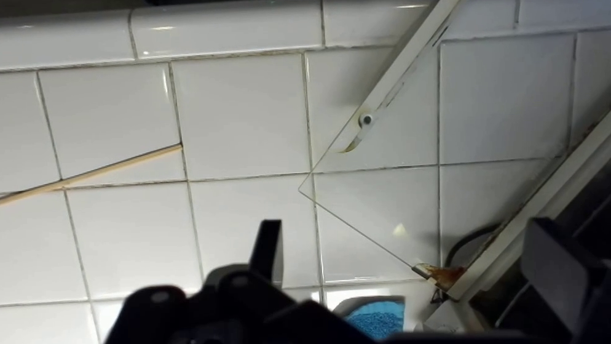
What's the distance from my viewpoint to the surface at (452, 170)? Roughly is fine. Answer: approximately 0.40 metres
Let me know the depth of the surface at (508, 263). Roughly is fine. Answer: approximately 0.38 metres
how about the surface at (573, 123), is it farther than 0.9 metres from the camera
(yes/no) Answer: no
